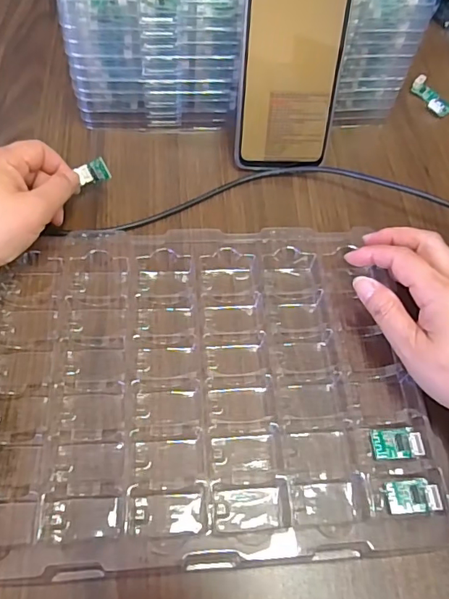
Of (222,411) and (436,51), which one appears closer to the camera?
(222,411)

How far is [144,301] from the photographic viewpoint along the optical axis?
0.34 metres

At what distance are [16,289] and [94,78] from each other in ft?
0.62

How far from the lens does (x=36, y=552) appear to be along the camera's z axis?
266 mm

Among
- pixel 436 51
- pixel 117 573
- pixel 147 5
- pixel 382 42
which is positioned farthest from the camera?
pixel 436 51

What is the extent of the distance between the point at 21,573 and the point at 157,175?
28.7cm

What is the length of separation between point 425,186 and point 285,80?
0.15 metres

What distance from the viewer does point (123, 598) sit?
0.26 meters

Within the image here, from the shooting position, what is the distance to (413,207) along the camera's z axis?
1.327 feet

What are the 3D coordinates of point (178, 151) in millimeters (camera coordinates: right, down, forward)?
(-40, -127, 414)

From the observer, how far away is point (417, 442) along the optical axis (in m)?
0.30

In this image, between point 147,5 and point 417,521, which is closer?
point 417,521

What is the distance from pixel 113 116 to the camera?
1.404 feet

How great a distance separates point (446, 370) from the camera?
283 millimetres

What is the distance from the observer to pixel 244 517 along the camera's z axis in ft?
0.93

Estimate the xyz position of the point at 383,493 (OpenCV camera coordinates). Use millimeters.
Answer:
(93, 113, 295)

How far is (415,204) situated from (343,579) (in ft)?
0.93

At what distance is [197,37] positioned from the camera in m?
0.38

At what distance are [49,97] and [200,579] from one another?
0.40 metres

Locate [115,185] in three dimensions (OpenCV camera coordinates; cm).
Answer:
(-8.8, -9.2, 38.9)

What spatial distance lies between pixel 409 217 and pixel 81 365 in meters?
0.28

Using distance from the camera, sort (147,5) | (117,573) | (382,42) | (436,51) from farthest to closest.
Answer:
(436,51), (382,42), (147,5), (117,573)
